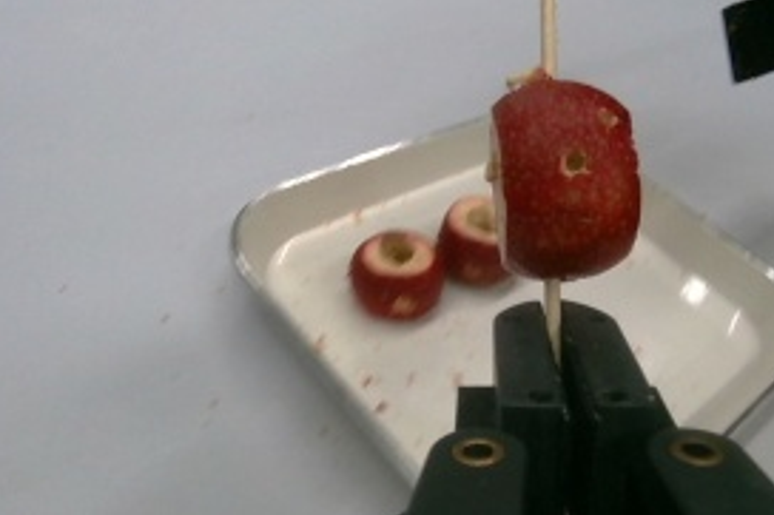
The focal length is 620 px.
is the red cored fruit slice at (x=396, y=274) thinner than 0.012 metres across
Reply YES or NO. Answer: NO
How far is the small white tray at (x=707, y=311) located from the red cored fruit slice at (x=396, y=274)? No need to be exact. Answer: 0.12 metres
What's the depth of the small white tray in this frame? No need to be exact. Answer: 0.22 metres
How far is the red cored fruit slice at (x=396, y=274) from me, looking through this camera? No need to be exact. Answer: 0.18 metres
